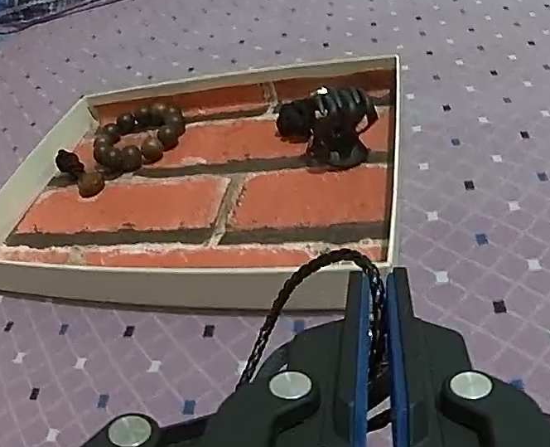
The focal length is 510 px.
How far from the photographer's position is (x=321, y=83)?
0.45 m

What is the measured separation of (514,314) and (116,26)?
840 millimetres

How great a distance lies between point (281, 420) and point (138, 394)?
0.22 m

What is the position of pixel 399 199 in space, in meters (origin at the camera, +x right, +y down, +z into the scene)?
(0.082, -0.015, 0.331)

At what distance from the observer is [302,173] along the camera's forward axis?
37.7cm

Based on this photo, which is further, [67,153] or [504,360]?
[67,153]

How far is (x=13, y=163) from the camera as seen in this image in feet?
1.74

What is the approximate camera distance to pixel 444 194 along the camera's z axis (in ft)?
1.07

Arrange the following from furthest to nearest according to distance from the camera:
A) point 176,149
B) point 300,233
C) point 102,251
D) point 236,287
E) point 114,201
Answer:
point 176,149, point 114,201, point 102,251, point 300,233, point 236,287

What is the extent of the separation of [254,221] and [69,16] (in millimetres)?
933

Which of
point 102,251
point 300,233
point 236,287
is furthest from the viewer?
point 102,251

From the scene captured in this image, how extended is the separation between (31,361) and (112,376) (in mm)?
68

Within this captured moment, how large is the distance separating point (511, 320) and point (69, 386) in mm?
251

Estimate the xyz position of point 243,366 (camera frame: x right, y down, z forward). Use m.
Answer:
(-0.019, 0.076, 0.266)

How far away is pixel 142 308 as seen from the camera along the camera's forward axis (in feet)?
1.03

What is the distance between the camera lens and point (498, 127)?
364mm

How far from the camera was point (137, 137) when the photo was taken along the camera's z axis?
48.8 centimetres

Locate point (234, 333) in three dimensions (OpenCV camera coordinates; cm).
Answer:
(-2.4, 6.2, 28.3)

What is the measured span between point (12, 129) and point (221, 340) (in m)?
0.48

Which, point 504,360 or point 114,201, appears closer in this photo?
point 504,360

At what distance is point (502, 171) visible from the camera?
0.33 m

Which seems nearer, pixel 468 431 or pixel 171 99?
pixel 468 431

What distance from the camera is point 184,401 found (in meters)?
0.26
